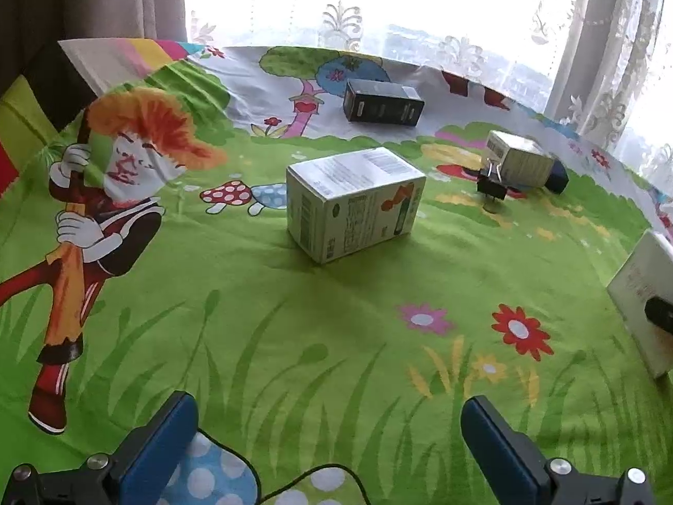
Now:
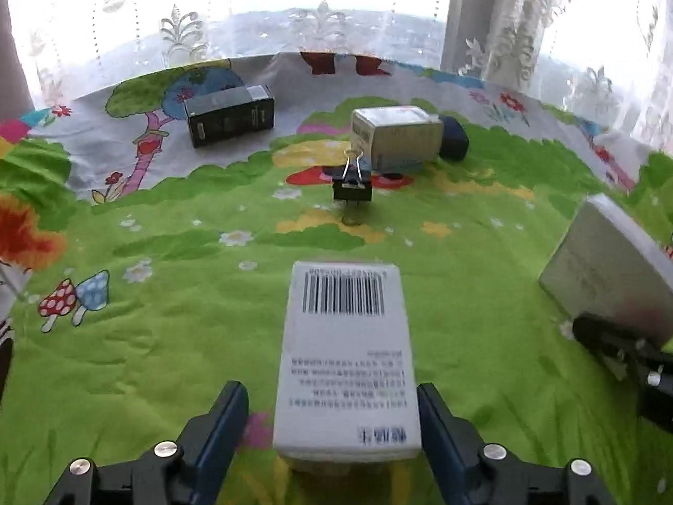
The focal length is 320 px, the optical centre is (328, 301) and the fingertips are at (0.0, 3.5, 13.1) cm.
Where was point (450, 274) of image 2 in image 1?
[554, 263]
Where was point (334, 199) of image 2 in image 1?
[477, 190]
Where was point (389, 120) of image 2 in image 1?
[518, 145]
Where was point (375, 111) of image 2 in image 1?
[505, 135]
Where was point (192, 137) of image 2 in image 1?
[347, 111]
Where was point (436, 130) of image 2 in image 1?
[548, 164]
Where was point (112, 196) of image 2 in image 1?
[274, 134]
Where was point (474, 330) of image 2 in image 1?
[570, 302]
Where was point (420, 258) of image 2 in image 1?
[536, 247]
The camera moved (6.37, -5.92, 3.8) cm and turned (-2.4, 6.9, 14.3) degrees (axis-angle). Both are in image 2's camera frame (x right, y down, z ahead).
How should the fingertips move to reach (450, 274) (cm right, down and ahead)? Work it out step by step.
Match in image 1: (554, 263)
Lens distortion: too large to triangulate
Estimated depth ~ 17.1 cm
Right of the camera ~ 6.9 cm
Down from the camera ~ -1.6 cm
Offset = (right, down, depth) - fingertips = (6.9, -1.6, 17.1) - (0.0, 3.5, 13.1) = (6.9, -5.1, 4.0) cm
Between the fingers? no
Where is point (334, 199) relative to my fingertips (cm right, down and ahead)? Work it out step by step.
Match in image 1: (477, 190)
Lens distortion: too large to triangulate
Estimated depth ~ 20.2 cm
Right of the camera ~ 0.4 cm
Down from the camera ~ -6.7 cm
Offset = (right, down, depth) - fingertips = (0.4, -6.7, 20.2) - (0.0, 3.5, 13.1) = (0.4, -10.2, 7.1) cm
Between the fingers? no
